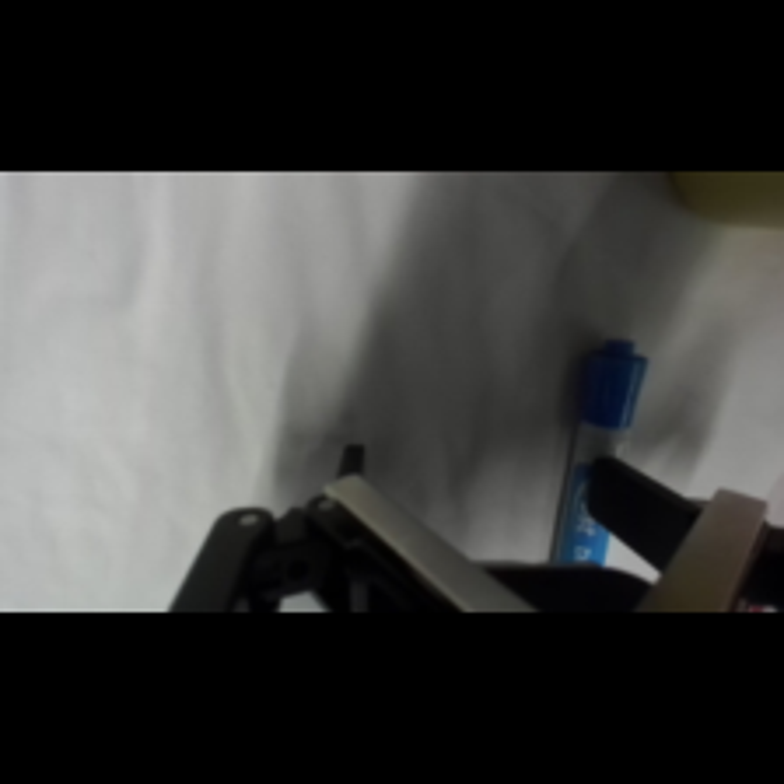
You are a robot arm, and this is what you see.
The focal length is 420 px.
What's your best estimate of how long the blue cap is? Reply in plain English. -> Taking its longest dimension, the blue cap measures about 30 mm.
